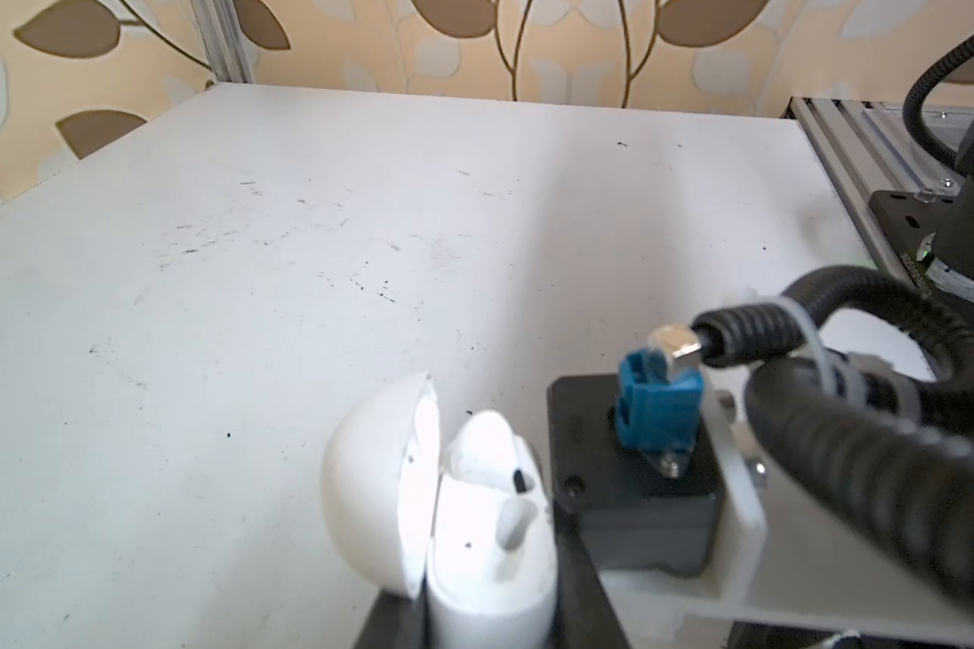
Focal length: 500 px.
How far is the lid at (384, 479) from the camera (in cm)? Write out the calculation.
Real size ≈ 2.0 cm
Edges: (321, 470), (437, 488)
Size in the image = sqrt((437 - 321)^2 + (488 - 470)^2) = 117 px
Depth = focal length * real size / size in the image = 500 * 2.0 / 117 = 8.5 cm
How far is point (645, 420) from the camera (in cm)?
9.0
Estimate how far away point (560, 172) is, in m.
0.45
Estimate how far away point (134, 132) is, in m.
0.55
